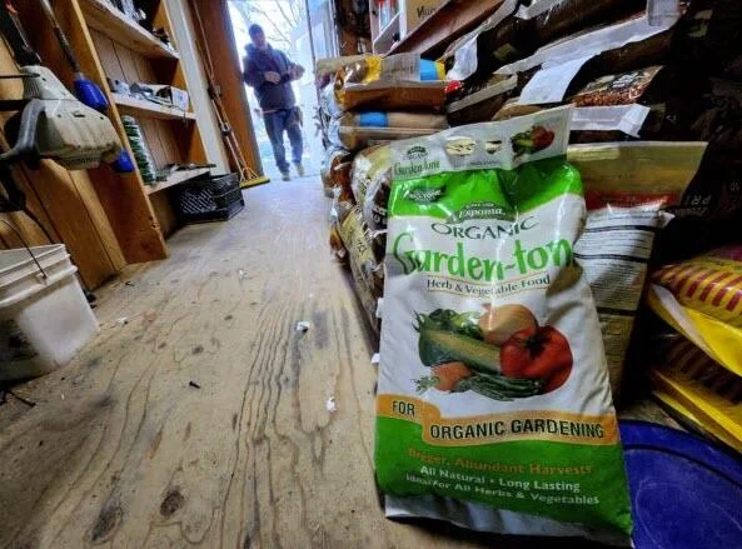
Input: Estimate the actual length of the person standing in doorway at [275, 98]. Give it in metres.
Output: 1.6 m
Input: Can the hand, opened 0.81 m, get around the green fertilizer bag at [496, 340]? Yes or no?
Output: yes
Input: Judging by the image, how wide do you think the black plastic crate at [209, 199] is (metres)?
Output: 0.3 m
Input: For my depth test, please say which of the person standing in doorway at [275, 98] and the green fertilizer bag at [496, 340] is the farther object.
Output: the person standing in doorway
Input: What is the real-world size of the green fertilizer bag at [496, 340] at its longest (metres)?
Output: 0.7 m
Input: Let me check the distance from the black plastic crate at [209, 199] to the green fertilizer bag at [496, 340]. Give it in metres.
Output: 2.2 m
